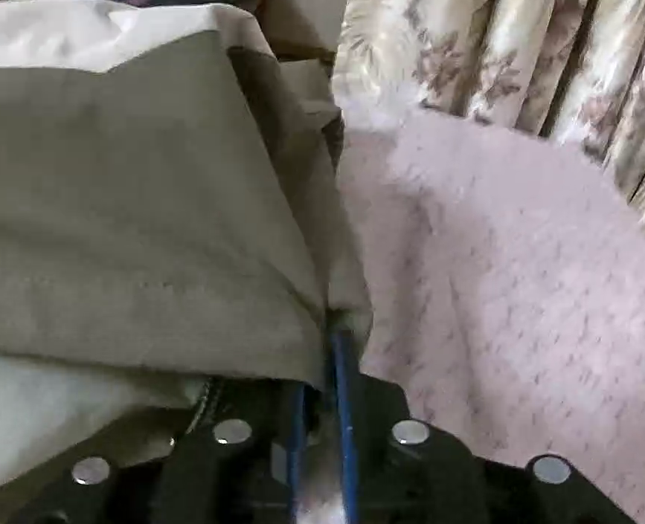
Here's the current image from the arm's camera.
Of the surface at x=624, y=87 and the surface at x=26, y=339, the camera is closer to the surface at x=26, y=339.
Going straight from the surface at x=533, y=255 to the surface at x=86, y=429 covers 10 inches.
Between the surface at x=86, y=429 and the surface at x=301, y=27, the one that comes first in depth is the surface at x=86, y=429.
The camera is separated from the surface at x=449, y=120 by 15 inches.
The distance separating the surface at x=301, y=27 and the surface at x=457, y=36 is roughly 86 inches.
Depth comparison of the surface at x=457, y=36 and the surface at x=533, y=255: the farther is the surface at x=457, y=36.
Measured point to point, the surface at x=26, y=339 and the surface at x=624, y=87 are 19 inches apart.
